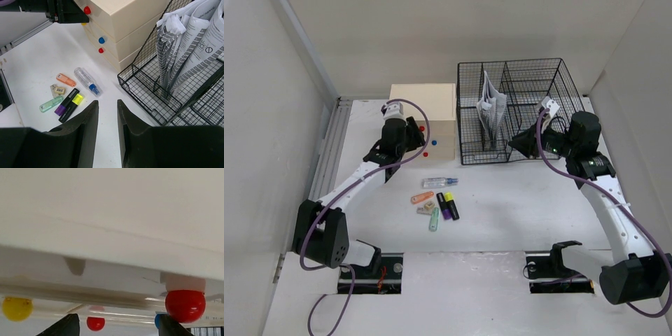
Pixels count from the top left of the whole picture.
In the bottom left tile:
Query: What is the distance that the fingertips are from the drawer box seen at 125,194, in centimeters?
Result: 8.6 cm
